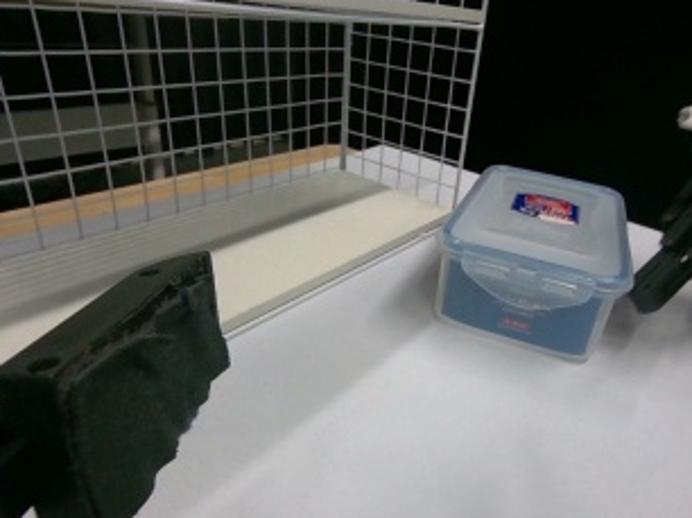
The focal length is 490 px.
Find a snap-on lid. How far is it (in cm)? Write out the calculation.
Position in the image: (539, 227)
Opposite edges: (456, 205), (626, 245)
Apparent size = sqrt((626 - 456)^2 + (245 - 205)^2) = 175 px
Real size ≈ 12.2 cm
Depth = focal length * real size / apparent size = 490 * 12.2 / 175 = 34.2 cm
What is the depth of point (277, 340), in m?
0.31
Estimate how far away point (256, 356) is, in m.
0.29
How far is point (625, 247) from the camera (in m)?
0.34
